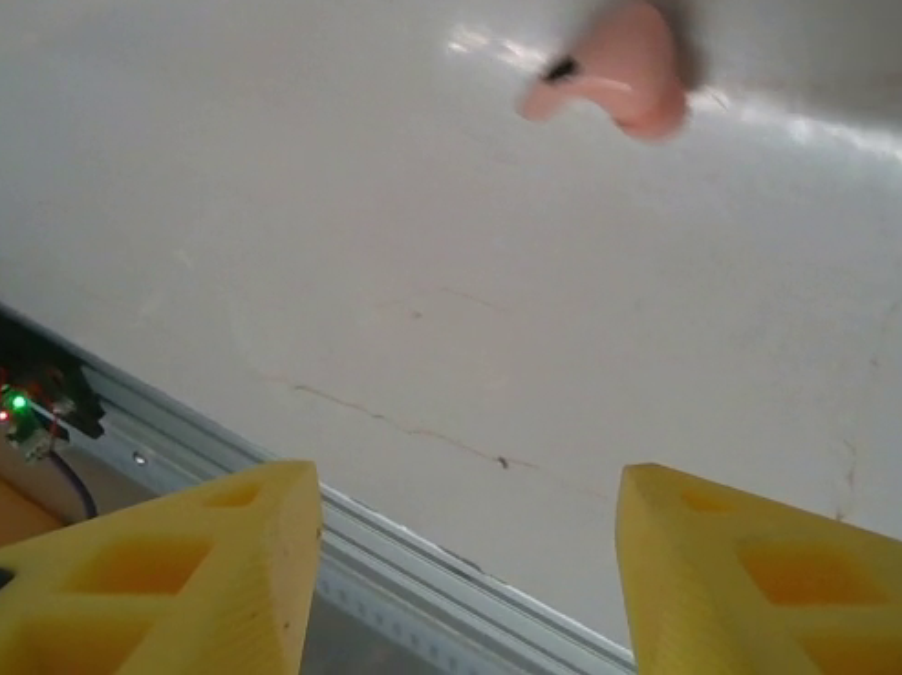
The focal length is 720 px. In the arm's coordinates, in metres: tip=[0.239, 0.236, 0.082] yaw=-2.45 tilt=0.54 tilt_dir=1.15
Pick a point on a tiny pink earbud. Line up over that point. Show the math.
Tiny pink earbud: pixel (622, 64)
Going straight down, the gripper lands at: (631, 220)
Error right in the picture ≈ -0.003 m
Error up in the picture ≈ 0.037 m
Picture right, in the arm's axes = (cos(yaw), sin(yaw)) = (cos(-2.45), sin(-2.45)) = (-0.770, -0.638)
Picture up, in the arm's axes = (-sin(yaw), cos(yaw)) = (0.638, -0.770)
Move = error right × picture right + error up × picture up = -0.003 × (-0.770, -0.638) + 0.037 × (0.638, -0.770) = (0.026, -0.027) m
New position = tip + move = (0.239, 0.236) + (0.026, -0.027) = (0.265, 0.209) m
Length of the move = √(0.026² + (-0.027)²) = 0.037 m
Lined up already (within 0.02 m)? 0.037 ≥ 0.02, so no
